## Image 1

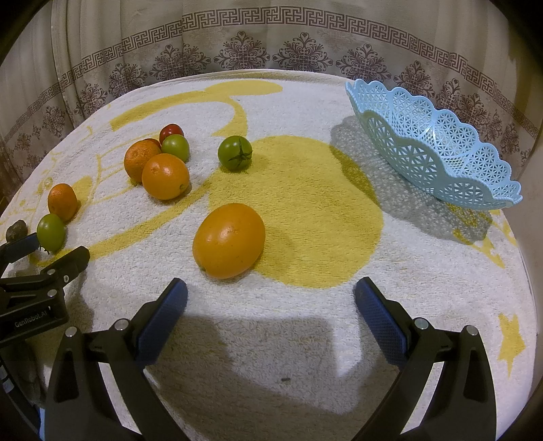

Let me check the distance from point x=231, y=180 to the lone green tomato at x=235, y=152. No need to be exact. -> approx. 1 inch
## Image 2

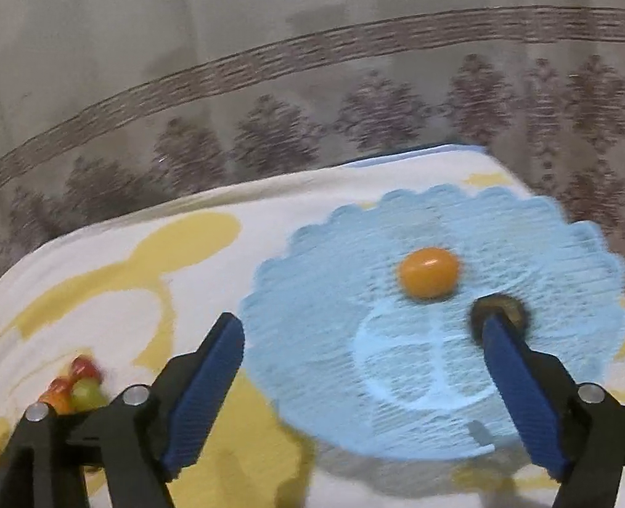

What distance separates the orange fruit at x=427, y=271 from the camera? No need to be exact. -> approx. 10 inches
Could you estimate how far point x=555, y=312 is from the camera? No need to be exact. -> approx. 8 inches
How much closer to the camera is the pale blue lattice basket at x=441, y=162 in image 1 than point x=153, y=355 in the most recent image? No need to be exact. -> 8 inches
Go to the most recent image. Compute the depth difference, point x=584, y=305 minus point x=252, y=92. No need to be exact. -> approx. -13 inches
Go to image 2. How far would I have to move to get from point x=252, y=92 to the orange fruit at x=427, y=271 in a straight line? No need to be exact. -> approx. 15 inches
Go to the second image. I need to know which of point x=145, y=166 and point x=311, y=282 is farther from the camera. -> point x=145, y=166
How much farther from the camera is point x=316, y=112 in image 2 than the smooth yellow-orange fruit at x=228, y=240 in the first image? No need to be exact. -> 17 inches
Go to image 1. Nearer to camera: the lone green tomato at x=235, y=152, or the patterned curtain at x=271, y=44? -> the lone green tomato
